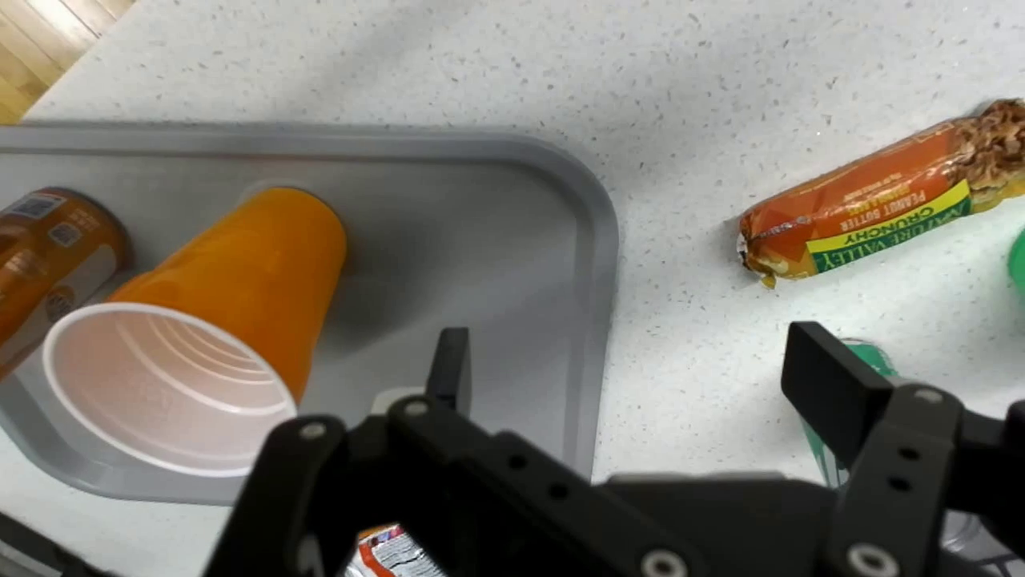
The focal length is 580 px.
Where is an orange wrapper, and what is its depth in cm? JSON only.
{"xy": [869, 192], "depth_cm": 25.7}
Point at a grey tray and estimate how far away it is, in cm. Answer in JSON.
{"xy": [480, 241], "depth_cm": 31.1}
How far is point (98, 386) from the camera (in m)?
0.235
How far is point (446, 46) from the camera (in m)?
0.254
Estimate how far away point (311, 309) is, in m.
0.254
